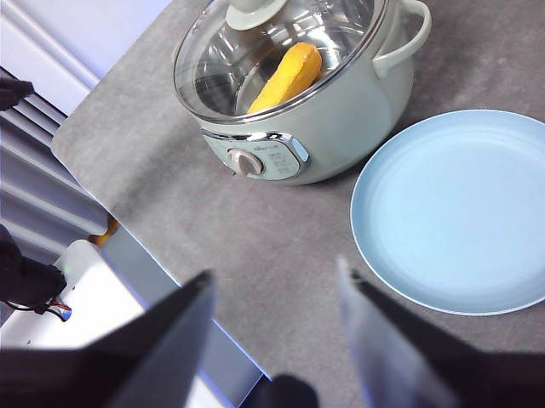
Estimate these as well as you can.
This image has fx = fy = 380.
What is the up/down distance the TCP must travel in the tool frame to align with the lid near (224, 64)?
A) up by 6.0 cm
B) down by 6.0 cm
A)

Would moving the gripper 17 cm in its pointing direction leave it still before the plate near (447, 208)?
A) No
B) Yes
B)

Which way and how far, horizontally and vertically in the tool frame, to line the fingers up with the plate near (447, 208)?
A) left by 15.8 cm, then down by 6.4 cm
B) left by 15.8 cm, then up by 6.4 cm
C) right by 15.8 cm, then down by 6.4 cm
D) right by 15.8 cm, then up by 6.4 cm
C)

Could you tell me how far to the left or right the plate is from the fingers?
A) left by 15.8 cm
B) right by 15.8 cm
B)

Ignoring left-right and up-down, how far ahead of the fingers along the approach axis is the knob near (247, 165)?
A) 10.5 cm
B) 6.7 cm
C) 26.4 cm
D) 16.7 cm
C)

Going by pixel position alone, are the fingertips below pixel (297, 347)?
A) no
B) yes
A)

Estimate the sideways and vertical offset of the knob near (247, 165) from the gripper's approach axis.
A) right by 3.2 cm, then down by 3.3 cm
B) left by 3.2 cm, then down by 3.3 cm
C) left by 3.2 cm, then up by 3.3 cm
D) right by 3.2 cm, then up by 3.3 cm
B)

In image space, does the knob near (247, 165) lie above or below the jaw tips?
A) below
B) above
B)

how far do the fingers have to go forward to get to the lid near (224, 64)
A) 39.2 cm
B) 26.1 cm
A)

